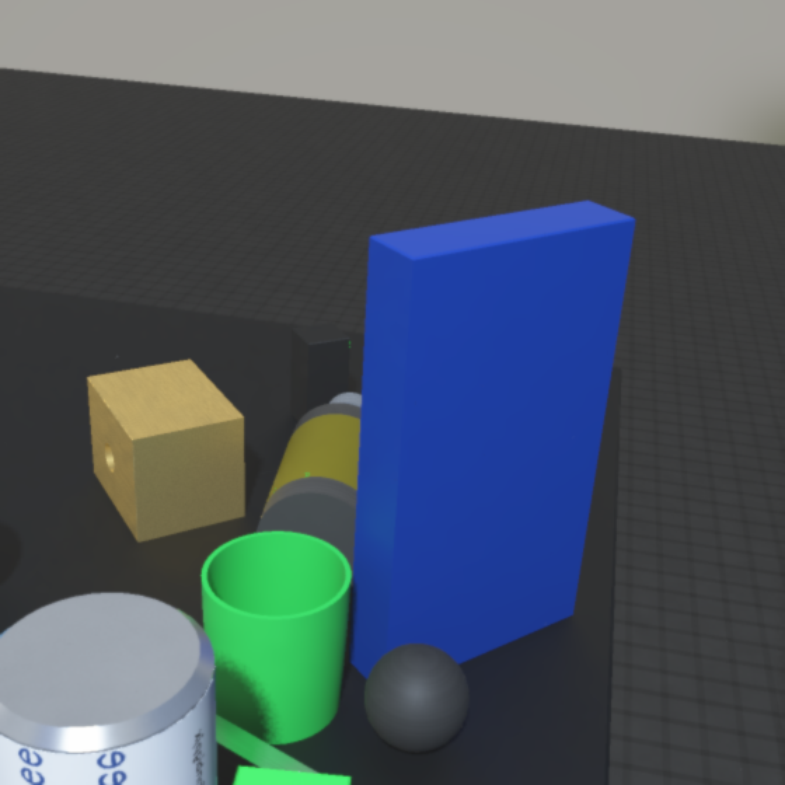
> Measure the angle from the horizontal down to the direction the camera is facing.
about 26 degrees
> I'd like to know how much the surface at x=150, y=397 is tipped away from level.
about 0 degrees
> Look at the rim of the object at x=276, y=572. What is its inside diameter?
about 56 millimetres
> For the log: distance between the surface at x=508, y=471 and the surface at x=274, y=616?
about 117 millimetres
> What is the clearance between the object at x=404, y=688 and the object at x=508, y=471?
about 5 millimetres
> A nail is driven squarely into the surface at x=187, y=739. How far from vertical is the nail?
about 90 degrees
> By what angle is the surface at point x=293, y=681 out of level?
about 88 degrees
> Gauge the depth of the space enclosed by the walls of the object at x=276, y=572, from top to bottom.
about 59 millimetres
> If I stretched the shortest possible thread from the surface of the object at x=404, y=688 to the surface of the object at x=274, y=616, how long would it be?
about 12 millimetres
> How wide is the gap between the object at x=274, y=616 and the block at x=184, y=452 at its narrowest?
about 107 millimetres
